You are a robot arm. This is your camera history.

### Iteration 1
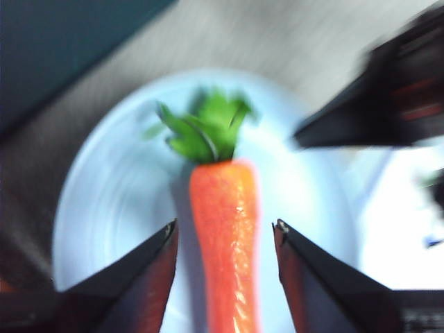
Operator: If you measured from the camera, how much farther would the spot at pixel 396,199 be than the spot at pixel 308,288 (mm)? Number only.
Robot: 250

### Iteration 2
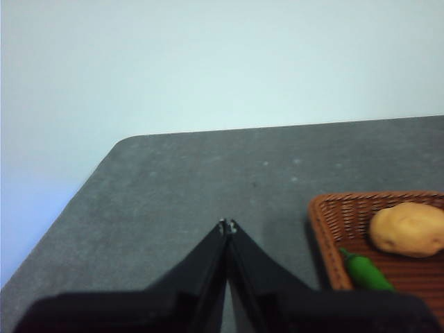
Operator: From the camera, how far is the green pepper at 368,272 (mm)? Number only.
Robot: 339
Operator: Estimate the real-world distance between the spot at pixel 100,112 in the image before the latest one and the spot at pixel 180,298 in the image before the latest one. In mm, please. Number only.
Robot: 151

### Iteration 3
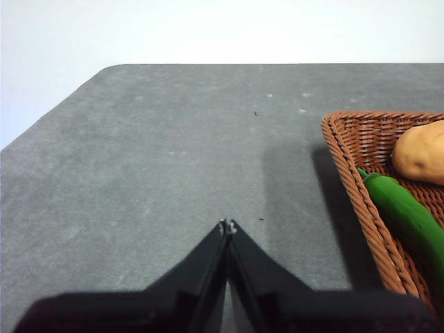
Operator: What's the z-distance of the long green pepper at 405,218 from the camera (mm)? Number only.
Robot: 254
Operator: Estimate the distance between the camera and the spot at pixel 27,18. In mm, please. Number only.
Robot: 675
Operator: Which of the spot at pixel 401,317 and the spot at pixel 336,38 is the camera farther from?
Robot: spot at pixel 336,38
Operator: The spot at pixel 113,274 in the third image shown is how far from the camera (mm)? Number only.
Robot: 255
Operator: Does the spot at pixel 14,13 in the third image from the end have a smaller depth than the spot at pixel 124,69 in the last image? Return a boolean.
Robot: True
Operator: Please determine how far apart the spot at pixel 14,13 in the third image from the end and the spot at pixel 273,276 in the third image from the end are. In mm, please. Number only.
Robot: 287
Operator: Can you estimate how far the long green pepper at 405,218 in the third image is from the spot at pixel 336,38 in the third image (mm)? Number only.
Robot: 557
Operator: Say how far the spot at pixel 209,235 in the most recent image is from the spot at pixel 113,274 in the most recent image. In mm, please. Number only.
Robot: 176
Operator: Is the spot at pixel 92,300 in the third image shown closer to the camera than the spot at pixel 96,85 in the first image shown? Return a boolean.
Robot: True
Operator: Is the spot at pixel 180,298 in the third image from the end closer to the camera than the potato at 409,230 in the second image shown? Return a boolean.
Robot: True
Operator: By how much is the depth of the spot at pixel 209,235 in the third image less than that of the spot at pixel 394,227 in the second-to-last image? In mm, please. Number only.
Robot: 260
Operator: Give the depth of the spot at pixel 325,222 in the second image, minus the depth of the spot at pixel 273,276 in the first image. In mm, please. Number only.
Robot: 148
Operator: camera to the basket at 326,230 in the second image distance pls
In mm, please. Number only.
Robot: 374
